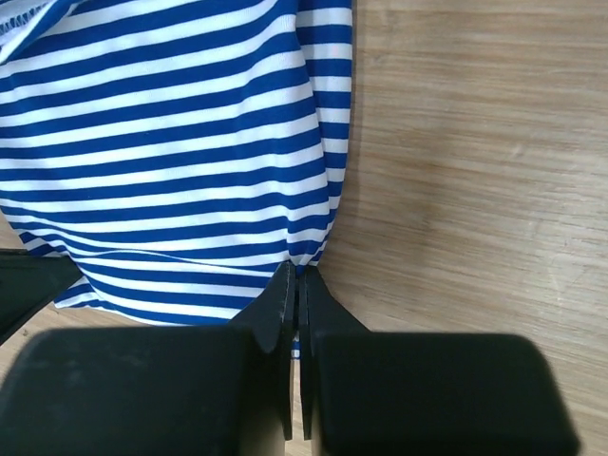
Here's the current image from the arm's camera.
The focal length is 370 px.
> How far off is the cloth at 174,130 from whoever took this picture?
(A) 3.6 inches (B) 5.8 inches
B
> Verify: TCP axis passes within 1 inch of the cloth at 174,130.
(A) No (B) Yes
A
